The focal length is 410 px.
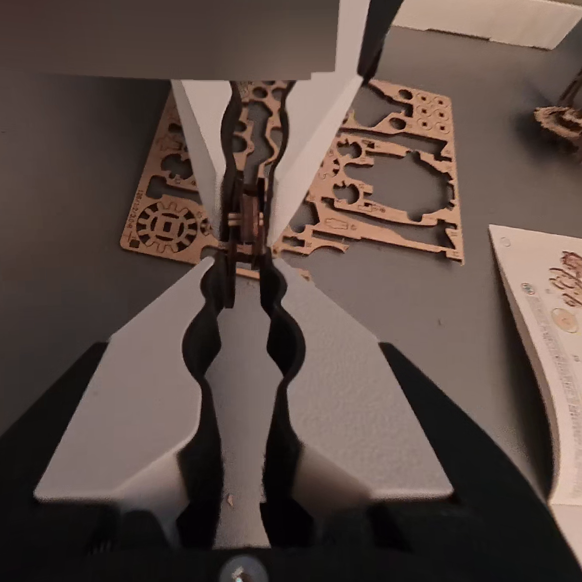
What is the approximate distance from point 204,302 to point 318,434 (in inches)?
1.88

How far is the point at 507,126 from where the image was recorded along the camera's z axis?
0.308m

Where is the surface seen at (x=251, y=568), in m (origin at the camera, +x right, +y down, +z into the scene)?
(-0.006, 0.035, 0.051)

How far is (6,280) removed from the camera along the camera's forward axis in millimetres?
177

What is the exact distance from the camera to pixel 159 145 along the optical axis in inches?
8.85

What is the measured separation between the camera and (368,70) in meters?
0.154

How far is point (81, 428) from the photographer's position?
0.070 metres

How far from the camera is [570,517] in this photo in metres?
0.200

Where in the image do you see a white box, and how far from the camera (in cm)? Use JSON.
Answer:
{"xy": [478, 16], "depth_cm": 32.7}

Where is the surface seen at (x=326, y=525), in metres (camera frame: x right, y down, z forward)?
(0.005, 0.034, 0.060)

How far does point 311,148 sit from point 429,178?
5.89 inches

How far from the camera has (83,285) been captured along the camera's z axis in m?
0.186

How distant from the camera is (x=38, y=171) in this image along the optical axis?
7.99 inches

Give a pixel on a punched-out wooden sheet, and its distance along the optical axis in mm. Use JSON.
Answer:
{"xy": [372, 186], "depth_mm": 249}
